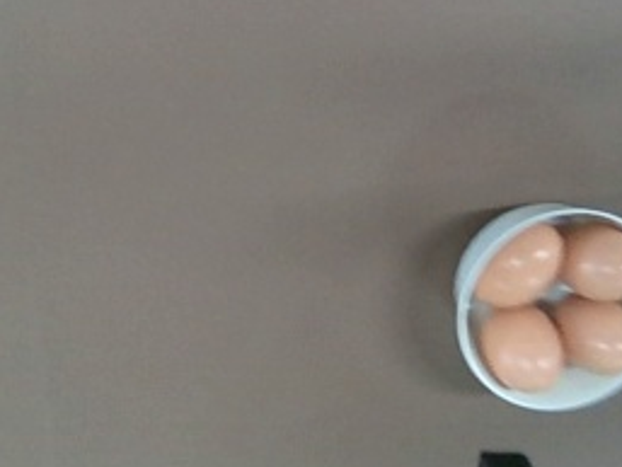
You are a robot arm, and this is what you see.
The camera sees the egg at pixel <521, 344> at a depth of 50.6 cm.
Width-wise, the egg at pixel <521, 344> comes in at 4.4 cm.
